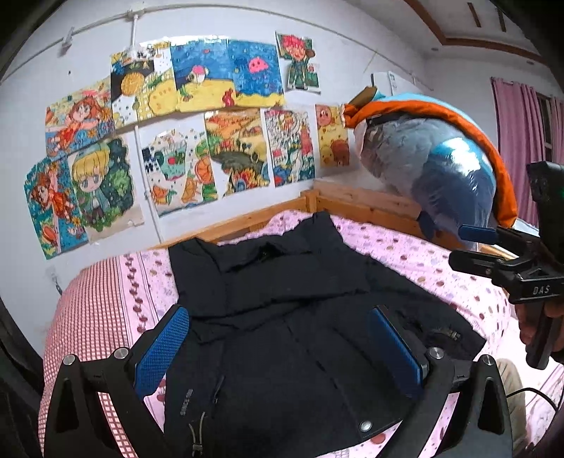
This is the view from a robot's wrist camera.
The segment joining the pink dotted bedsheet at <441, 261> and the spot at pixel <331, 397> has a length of forty-four centimetres.
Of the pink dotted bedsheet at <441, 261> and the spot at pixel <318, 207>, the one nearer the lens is the pink dotted bedsheet at <441, 261>.
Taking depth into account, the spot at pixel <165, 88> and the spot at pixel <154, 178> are thirty-five centimetres apart.
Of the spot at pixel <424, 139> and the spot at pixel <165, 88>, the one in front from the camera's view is the spot at pixel <424, 139>.
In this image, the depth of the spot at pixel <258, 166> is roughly eighty-nine centimetres.
